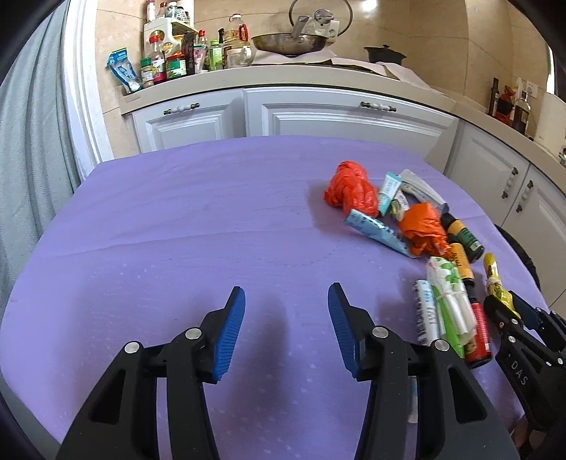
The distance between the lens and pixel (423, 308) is 12.0 centimetres.
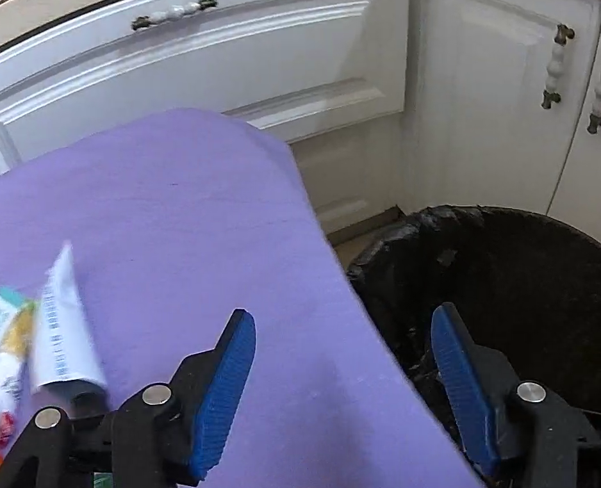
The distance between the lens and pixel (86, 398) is 14.4 centimetres.
